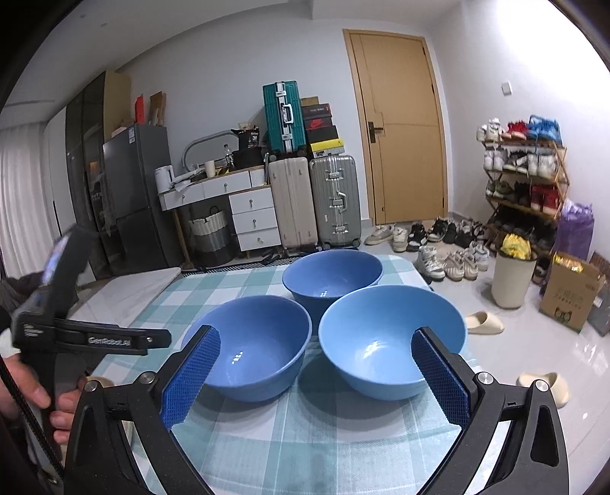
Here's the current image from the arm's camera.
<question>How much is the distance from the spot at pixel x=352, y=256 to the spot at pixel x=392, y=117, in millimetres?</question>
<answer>I get 2152 millimetres.</answer>
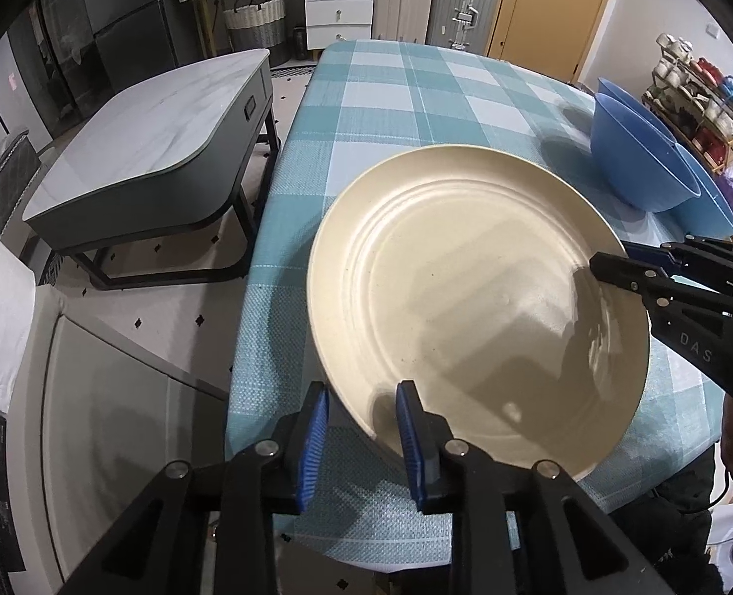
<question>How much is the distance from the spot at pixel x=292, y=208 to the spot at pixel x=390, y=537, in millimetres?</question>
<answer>I get 205 millimetres.</answer>
